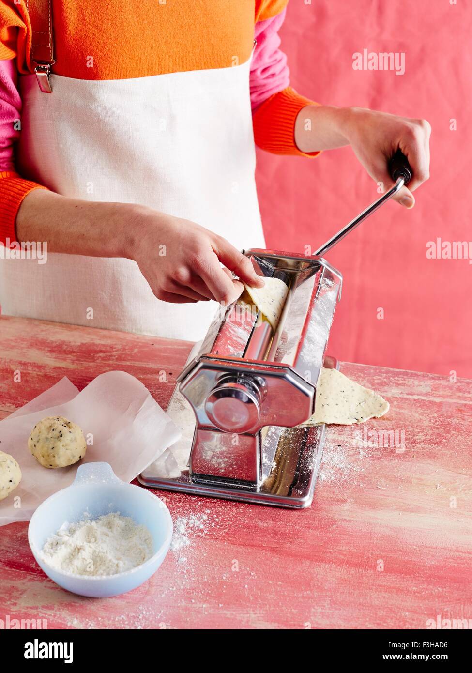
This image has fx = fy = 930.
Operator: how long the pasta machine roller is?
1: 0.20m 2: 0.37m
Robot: 2
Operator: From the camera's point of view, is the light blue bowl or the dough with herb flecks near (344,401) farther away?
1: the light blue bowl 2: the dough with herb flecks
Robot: 2
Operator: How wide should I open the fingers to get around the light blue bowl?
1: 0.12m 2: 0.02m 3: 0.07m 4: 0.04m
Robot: 1
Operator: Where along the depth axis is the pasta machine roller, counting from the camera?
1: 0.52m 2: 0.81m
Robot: 2
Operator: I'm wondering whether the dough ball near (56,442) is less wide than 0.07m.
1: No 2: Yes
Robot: 2
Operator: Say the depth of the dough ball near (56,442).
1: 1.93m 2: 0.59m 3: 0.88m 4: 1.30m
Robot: 3
